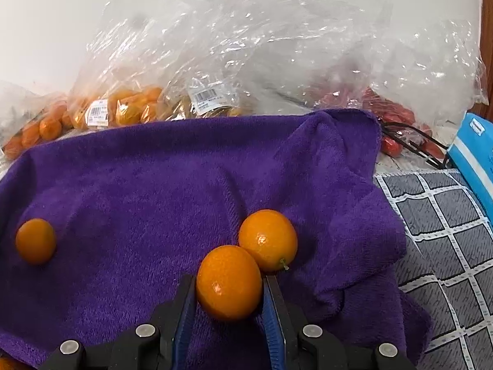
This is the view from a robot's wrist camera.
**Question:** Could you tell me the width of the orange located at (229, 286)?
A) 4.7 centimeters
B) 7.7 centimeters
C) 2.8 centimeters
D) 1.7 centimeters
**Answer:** C) 2.8 centimeters

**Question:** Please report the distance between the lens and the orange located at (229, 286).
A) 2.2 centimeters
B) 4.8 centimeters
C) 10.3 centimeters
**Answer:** C) 10.3 centimeters

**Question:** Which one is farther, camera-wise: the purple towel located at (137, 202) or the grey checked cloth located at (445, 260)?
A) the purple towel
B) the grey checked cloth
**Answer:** A) the purple towel

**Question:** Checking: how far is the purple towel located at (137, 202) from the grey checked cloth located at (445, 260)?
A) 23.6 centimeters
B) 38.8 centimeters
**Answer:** A) 23.6 centimeters

